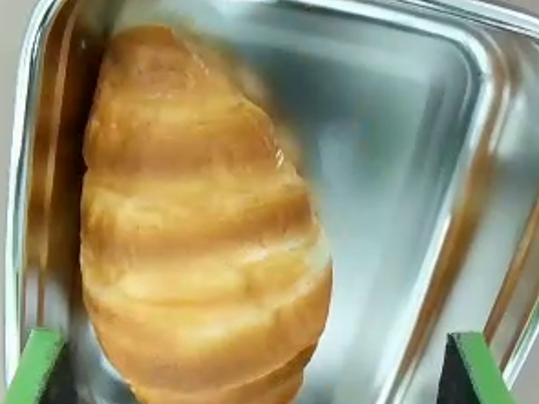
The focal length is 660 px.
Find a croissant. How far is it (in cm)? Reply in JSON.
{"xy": [207, 265], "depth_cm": 15.9}
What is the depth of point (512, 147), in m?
0.173
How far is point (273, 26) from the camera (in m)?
0.177
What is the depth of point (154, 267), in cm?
15.8
